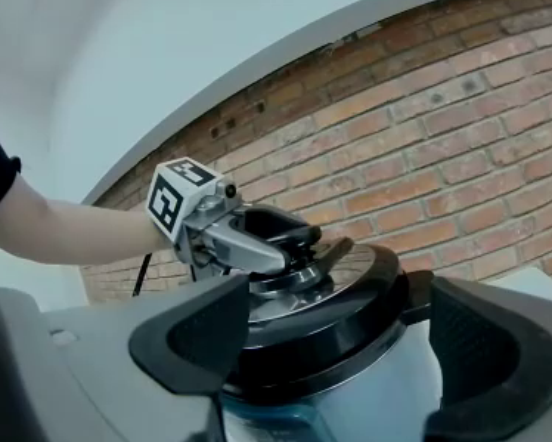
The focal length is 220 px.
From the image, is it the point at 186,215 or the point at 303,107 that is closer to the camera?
the point at 186,215

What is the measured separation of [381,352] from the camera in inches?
6.07

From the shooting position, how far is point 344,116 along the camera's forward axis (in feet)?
1.575

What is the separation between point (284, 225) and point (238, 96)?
53.6 cm

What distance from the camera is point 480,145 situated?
12.97 inches

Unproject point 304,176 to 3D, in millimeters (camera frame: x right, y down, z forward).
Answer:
(72, -113, 565)

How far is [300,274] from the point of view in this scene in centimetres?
23.2

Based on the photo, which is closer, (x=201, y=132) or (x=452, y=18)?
(x=452, y=18)

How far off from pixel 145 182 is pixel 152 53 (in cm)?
53.8

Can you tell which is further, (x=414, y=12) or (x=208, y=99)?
(x=208, y=99)

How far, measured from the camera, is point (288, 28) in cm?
37.7

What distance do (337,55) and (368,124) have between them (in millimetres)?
212

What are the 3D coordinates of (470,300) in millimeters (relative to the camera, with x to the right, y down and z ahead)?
(64, 32, 59)

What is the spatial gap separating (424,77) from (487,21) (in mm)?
242

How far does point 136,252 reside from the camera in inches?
10.70

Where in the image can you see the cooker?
(332,404)

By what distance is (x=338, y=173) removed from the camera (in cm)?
51.7

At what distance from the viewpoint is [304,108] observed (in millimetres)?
531
